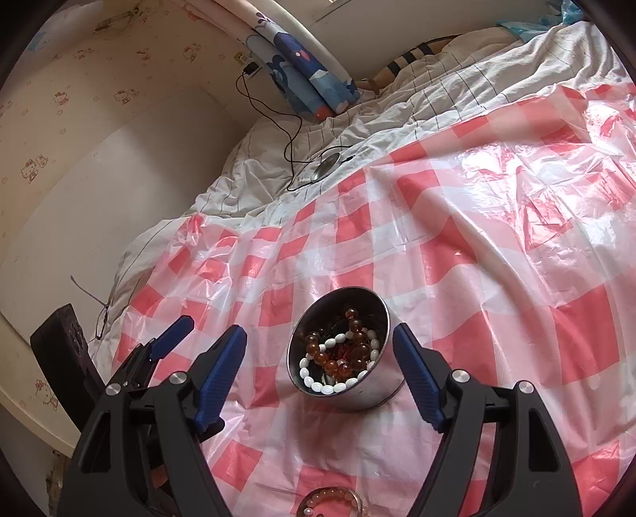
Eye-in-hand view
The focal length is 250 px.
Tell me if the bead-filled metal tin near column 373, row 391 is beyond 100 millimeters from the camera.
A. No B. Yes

B

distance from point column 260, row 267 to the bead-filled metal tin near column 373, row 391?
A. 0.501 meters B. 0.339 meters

B

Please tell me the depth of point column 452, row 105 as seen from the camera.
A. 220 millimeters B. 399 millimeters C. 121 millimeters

B

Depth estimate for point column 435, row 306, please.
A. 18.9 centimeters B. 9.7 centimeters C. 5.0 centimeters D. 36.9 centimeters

A

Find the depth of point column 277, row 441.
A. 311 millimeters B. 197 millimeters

B

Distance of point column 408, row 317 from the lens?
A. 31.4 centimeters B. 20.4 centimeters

B

